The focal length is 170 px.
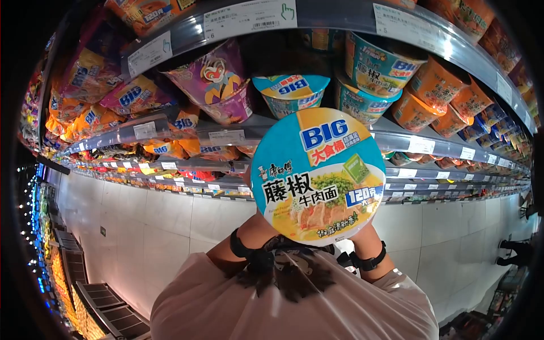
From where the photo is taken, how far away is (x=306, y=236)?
0.173m

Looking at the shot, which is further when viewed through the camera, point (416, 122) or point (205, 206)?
point (205, 206)

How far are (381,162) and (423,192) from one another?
4.515 feet

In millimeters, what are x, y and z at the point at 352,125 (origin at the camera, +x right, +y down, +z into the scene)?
(79, -51, 174)

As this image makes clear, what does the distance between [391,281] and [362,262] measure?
9.2 cm

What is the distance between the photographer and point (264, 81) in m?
0.283

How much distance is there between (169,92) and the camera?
271 mm

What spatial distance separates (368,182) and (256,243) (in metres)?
0.237

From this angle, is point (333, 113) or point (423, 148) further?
point (423, 148)

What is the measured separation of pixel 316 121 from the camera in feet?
0.574

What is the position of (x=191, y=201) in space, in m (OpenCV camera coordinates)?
(-0.895, 0.292, 1.577)

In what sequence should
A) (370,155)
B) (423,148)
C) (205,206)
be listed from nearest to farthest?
(370,155) < (423,148) < (205,206)

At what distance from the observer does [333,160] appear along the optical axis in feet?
0.574

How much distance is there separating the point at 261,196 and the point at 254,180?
1.8 centimetres

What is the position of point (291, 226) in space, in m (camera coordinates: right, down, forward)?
(0.012, 0.055, 0.173)

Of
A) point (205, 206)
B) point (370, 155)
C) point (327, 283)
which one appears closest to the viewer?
point (370, 155)

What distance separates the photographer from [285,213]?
0.174 meters

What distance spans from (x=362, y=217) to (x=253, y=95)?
12.28 inches

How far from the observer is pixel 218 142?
0.408m

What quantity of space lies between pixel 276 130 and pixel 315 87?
150 millimetres

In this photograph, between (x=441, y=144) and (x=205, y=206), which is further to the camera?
(x=205, y=206)

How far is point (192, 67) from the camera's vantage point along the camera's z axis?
18.3 centimetres

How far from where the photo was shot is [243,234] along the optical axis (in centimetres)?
32.0
